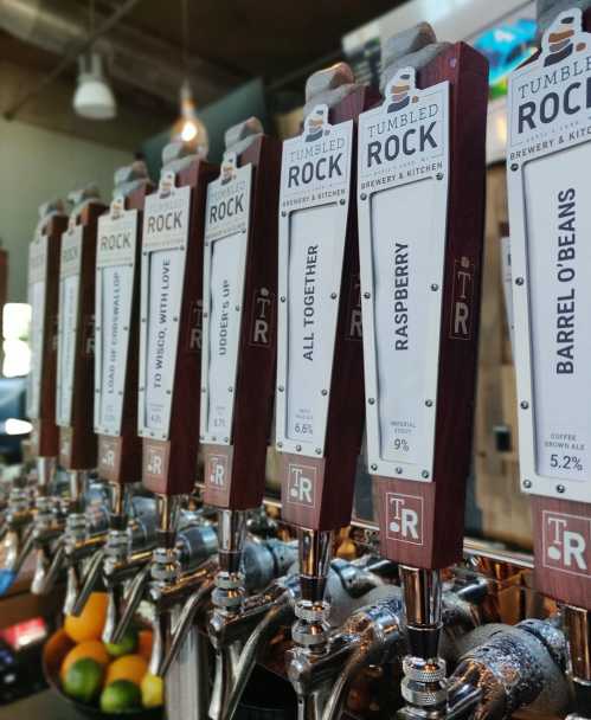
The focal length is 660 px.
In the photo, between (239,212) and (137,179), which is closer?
(239,212)

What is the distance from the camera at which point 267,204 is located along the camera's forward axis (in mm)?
691

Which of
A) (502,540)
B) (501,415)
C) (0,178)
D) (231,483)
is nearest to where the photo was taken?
(231,483)

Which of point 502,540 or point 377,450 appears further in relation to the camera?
point 502,540

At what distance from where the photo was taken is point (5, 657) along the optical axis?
3.86 feet

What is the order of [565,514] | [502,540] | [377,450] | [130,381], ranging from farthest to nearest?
1. [502,540]
2. [130,381]
3. [377,450]
4. [565,514]

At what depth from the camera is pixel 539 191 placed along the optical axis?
476mm

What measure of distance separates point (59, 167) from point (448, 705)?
444cm

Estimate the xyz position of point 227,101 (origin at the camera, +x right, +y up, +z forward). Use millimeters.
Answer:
(-298, 1142, 2926)

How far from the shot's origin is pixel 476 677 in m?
0.52

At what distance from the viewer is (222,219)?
72cm

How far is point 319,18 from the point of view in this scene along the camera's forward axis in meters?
3.86

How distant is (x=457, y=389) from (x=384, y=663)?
28 cm

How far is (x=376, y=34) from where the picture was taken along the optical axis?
200cm

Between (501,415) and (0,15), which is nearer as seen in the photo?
(501,415)

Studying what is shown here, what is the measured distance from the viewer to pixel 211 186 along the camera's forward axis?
29.5 inches

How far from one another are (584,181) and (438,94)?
5.5 inches

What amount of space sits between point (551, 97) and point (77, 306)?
2.35ft

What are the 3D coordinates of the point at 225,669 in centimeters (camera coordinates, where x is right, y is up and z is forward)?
(-7, -31, 67)

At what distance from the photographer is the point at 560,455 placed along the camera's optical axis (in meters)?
0.45

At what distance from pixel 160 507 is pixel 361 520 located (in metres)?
0.24

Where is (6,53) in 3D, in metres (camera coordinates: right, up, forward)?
(-1.74, 1.85, 4.00)

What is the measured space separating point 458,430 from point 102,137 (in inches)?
183
